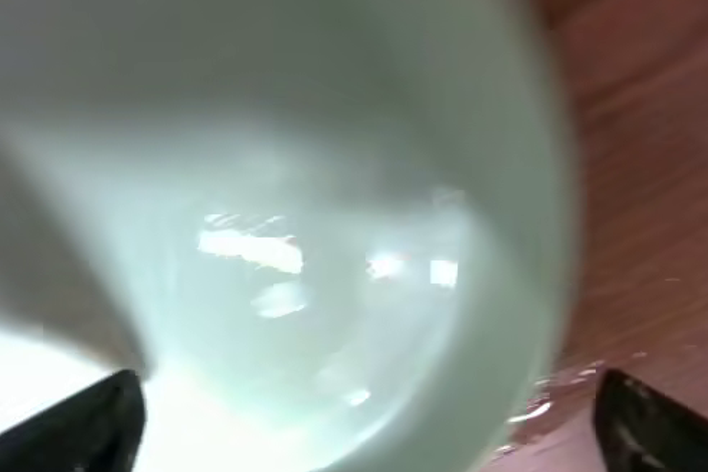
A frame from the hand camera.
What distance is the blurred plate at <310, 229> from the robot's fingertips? I estimate 0.039 m.
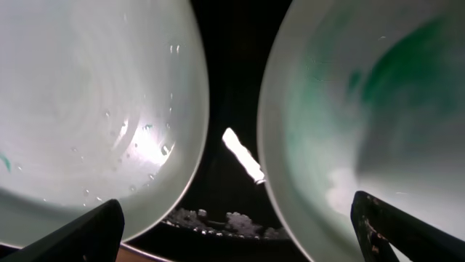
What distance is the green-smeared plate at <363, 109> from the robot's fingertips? I estimate 0.071 m.
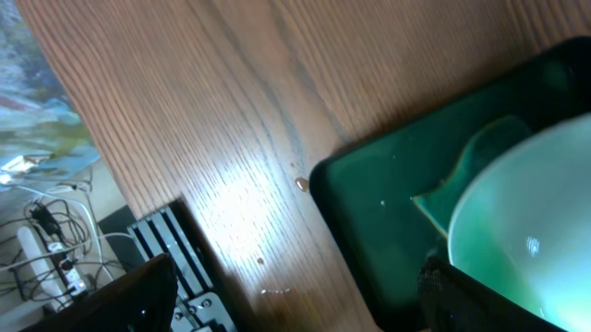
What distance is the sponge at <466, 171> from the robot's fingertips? I estimate 0.240 m.
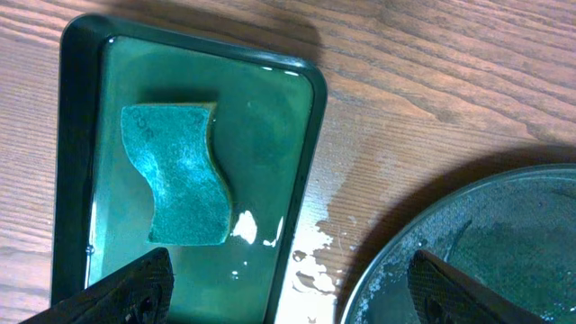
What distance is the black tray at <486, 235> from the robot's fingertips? I estimate 0.248 m.
